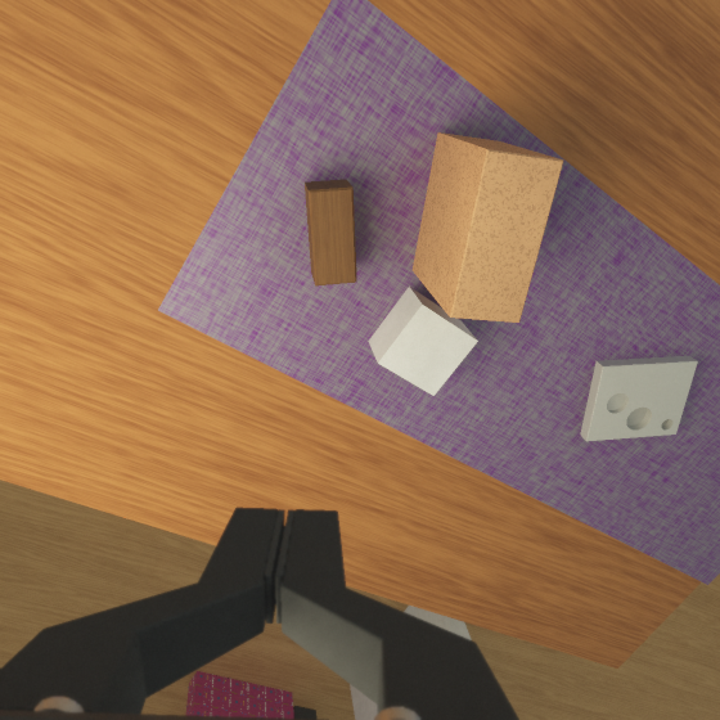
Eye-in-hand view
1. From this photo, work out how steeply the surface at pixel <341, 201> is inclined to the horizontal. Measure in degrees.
0 deg
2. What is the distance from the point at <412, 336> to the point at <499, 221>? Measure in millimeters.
109 millimetres
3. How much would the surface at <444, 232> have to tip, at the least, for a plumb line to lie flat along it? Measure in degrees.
0 deg
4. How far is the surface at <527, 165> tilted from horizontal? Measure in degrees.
0 deg
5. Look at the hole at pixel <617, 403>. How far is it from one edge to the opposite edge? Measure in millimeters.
19 millimetres
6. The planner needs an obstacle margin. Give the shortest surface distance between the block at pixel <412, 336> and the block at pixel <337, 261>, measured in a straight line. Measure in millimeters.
43 millimetres
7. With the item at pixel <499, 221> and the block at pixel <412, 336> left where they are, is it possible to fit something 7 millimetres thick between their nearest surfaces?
yes
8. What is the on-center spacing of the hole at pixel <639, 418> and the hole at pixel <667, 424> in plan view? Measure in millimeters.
29 millimetres
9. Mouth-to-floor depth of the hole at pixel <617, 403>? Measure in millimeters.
5 millimetres
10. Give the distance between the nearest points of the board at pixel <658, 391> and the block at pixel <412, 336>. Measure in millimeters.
124 millimetres
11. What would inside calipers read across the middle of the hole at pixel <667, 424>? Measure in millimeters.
11 millimetres
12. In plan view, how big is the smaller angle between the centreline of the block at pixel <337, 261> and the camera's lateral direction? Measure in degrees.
88 deg
